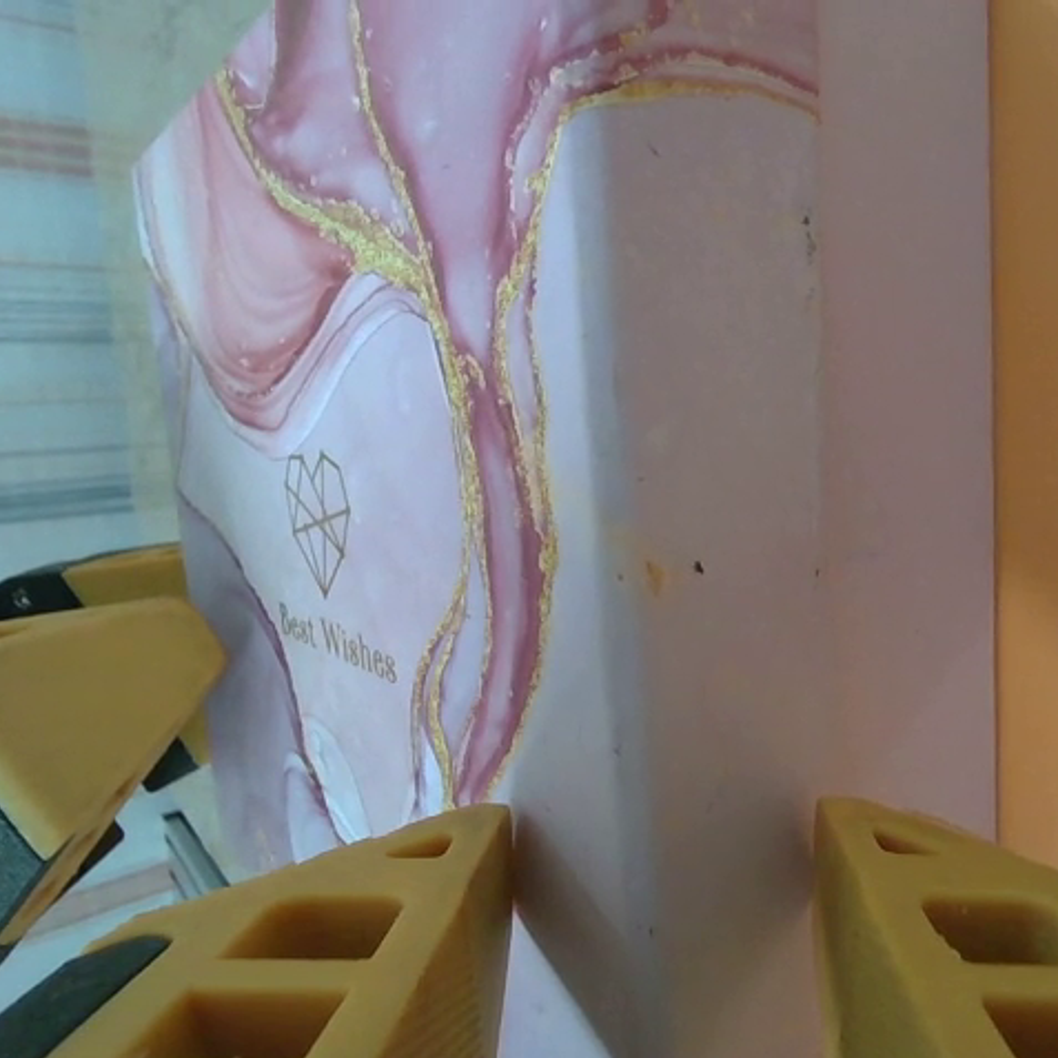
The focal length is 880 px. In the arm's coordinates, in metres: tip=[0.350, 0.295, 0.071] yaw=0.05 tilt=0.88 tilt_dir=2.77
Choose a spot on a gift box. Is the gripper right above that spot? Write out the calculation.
Gift box: pixel (666, 442)
Where the gripper would land: (666, 842)
Error right in the picture ~ 0.011 m
Error up in the picture ~ 0.043 m
Picture right, in the arm's axes = (cos(yaw), sin(yaw)) = (cos(0.05), sin(0.05)) = (0.999, 0.050)
Picture up, in the arm's axes = (-sin(yaw), cos(yaw)) = (-0.050, 0.999)
Move = error right * picture right + error up * picture up = 0.011 * (0.999, 0.050) + 0.043 * (-0.050, 0.999) = (0.009, 0.044) m
New position = tip + move = (0.350, 0.295) + (0.009, 0.044) = (0.359, 0.339) m
Distance to move = sqrt(0.009**2 + 0.044**2) = 0.045 m
Lined up (within 0.02 m)? 0.045 >= 0.02, so no
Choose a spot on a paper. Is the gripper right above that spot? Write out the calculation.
Paper: pixel (389, 444)
Where the gripper would land: (666, 842)
Error right in the picture ~ -0.034 m
Error up in the picture ~ 0.043 m
Picture right, in the arm's axes = (cos(yaw), sin(yaw)) = (cos(0.05), sin(0.05)) = (0.999, 0.050)
Picture up, in the arm's axes = (-sin(yaw), cos(yaw)) = (-0.050, 0.999)
Move = error right * picture right + error up * picture up = -0.034 * (0.999, 0.050) + 0.043 * (-0.050, 0.999) = (-0.036, 0.041) m
New position = tip + move = (0.350, 0.295) + (-0.036, 0.041) = (0.314, 0.336) m
Distance to move = sqrt((-0.036)**2 + 0.041**2) = 0.055 m
Lined up (within 0.02 m)? 0.055 >= 0.02, so no
